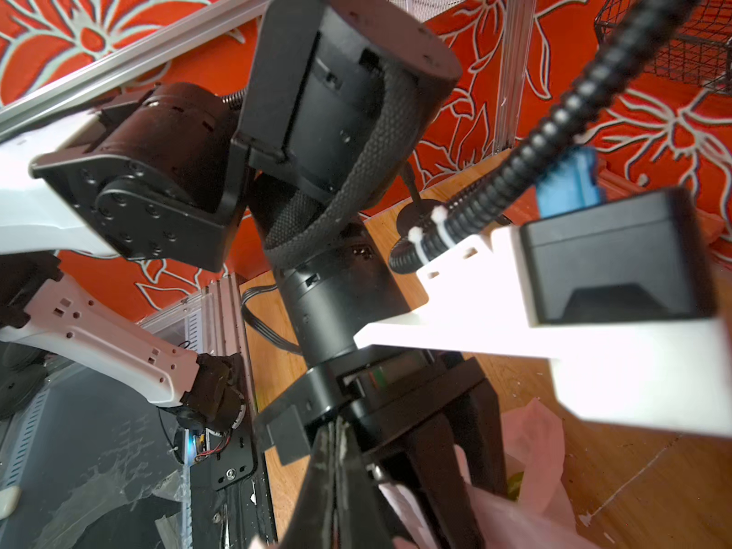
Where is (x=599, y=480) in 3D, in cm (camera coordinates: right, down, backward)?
(26.4, 21.9, -38.5)

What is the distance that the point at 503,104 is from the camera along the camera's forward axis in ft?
2.38

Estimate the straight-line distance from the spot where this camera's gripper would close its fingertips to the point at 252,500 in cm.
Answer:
44.8

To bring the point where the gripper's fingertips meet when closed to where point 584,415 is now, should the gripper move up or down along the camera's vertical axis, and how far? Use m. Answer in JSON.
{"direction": "up", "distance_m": 0.020}

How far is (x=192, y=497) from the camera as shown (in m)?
0.45

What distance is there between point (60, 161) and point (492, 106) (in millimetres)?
805

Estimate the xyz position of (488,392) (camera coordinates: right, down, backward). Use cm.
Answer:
(5.5, 5.0, -14.8)

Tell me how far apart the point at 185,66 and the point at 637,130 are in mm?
723

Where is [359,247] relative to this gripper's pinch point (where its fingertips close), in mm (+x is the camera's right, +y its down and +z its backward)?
(5, -61, -56)

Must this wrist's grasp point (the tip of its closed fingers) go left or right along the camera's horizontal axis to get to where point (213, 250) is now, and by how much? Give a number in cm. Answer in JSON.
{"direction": "left", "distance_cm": 6.4}

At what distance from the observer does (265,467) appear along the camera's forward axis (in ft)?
1.50

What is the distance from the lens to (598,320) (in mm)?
70

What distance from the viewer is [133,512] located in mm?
450

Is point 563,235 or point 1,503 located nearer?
point 563,235

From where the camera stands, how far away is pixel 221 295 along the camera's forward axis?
2.252ft

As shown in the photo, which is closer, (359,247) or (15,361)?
(359,247)

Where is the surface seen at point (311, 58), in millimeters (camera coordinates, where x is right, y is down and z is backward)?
(-18, -65, -96)

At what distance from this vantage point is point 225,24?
41.2 cm

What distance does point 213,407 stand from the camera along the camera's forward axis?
1.400ft

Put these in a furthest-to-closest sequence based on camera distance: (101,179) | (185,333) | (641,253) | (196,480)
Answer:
(185,333), (196,480), (101,179), (641,253)

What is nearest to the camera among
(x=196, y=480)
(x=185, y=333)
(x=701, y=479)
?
(x=701, y=479)

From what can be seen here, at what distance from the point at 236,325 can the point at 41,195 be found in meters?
0.52

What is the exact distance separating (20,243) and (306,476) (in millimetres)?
220

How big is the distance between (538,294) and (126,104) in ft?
0.64

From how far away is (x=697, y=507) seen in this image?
360 millimetres

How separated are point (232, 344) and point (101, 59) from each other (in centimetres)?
47.2

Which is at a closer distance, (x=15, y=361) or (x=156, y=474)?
(x=156, y=474)
